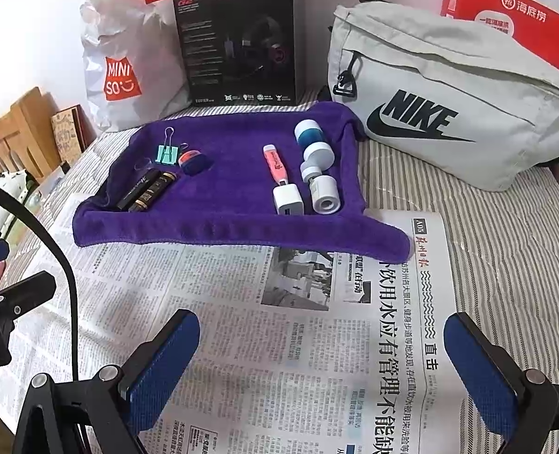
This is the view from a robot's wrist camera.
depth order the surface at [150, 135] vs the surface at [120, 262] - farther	the surface at [150, 135]
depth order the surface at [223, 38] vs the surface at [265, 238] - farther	the surface at [223, 38]
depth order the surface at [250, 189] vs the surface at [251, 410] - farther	the surface at [250, 189]
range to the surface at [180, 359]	88 mm
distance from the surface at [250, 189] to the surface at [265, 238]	87 mm
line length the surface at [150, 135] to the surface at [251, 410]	419 mm
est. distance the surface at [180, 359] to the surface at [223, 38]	483 mm
